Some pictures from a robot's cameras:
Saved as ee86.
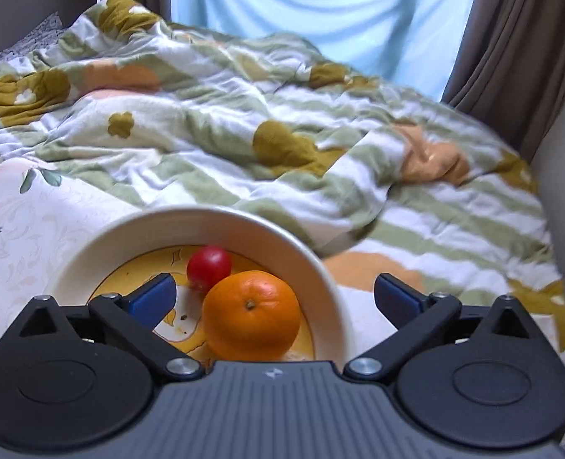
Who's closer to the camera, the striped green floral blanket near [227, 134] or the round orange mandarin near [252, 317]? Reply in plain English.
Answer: That would be the round orange mandarin.
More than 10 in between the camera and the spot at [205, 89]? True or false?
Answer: True.
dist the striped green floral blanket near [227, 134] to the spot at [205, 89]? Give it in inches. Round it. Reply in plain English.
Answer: Around 8 in.
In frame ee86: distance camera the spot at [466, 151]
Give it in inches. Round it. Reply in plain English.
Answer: The camera is 27 in from the spot at [466, 151].
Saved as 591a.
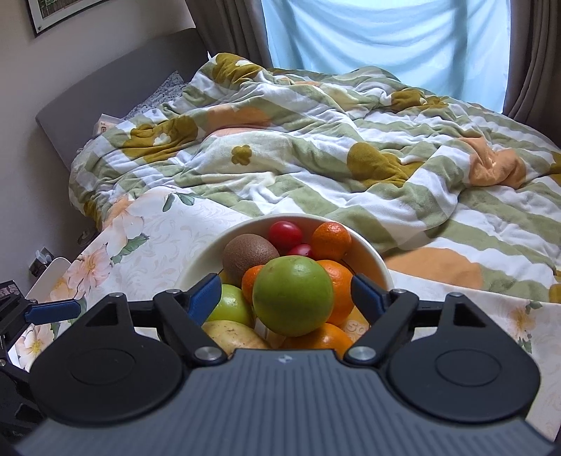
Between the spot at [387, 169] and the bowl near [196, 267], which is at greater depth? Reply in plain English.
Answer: The spot at [387, 169] is the more distant one.
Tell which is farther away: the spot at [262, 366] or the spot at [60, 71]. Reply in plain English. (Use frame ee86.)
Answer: The spot at [60, 71] is more distant.
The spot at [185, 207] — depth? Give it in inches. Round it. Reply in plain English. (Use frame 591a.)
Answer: Estimated at 14 in.
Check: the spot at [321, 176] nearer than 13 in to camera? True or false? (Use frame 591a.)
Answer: False.
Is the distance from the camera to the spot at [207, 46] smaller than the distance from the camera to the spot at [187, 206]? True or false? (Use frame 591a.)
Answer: False.
